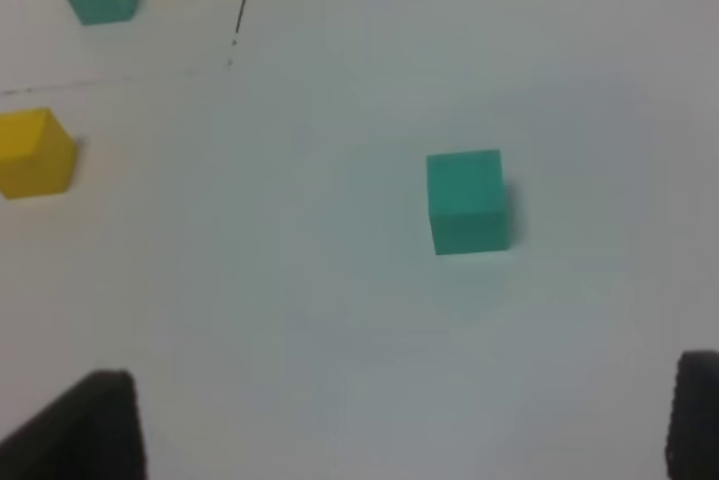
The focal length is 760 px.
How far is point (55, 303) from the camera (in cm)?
43.5
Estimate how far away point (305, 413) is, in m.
0.374
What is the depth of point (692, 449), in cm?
10.9
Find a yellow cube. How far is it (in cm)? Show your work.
Pixel: (25, 154)
Endpoints: (20, 112), (31, 195)
Size in the image = sqrt((31 - 20)^2 + (195 - 112)^2) = 84 px
Physical size ≈ 5.2 cm
Depth = focal length * physical size / size in the image = 760 * 5.2 / 84 = 47.0 cm
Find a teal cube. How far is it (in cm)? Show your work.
Pixel: (468, 210)
Endpoints: (463, 153), (472, 251)
Size in the image = sqrt((472 - 463)^2 + (251 - 153)^2) = 98 px
Physical size ≈ 5.4 cm
Depth = focal length * physical size / size in the image = 760 * 5.4 / 98 = 41.9 cm
